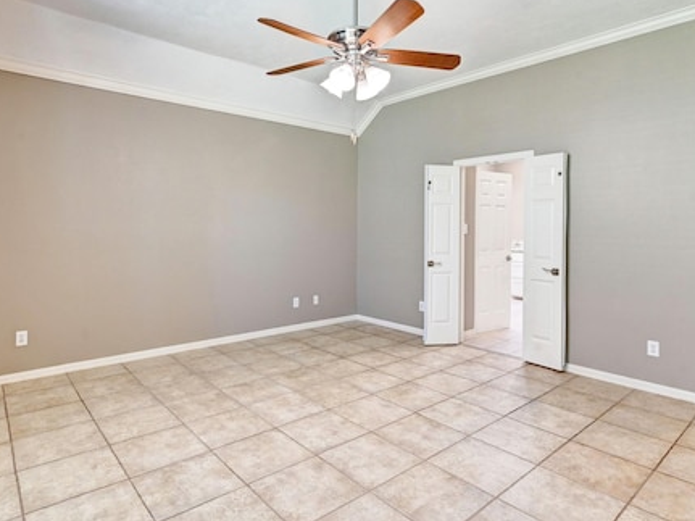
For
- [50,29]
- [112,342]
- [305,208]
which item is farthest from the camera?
[305,208]

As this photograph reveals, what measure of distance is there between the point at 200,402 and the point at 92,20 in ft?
11.2

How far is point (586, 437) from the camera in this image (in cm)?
291

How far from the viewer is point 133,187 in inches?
167

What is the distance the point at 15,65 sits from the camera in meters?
3.50

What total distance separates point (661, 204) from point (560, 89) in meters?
1.40

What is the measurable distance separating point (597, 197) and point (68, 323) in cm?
498

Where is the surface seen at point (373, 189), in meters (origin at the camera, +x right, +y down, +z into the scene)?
(0.36, -1.01, 5.94)

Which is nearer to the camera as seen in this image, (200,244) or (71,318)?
(71,318)

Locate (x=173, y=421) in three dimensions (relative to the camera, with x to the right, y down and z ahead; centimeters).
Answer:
(-123, 113, 313)

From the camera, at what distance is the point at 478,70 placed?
4575mm

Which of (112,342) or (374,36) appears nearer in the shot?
(374,36)

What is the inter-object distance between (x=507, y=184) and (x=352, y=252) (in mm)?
2343

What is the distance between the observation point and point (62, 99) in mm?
3783

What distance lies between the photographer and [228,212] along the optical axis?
4.91m

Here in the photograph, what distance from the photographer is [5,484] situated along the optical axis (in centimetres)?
239

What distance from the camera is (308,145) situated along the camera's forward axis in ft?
18.2

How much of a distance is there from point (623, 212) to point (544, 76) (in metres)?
1.53

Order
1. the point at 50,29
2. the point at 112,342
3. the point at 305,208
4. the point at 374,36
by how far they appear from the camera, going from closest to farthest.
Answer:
the point at 374,36, the point at 50,29, the point at 112,342, the point at 305,208

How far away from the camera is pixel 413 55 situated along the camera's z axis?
8.47 ft

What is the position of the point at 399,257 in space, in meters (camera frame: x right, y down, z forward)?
(0.68, -0.06, 5.68)

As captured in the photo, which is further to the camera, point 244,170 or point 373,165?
point 373,165

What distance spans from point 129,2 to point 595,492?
4586mm
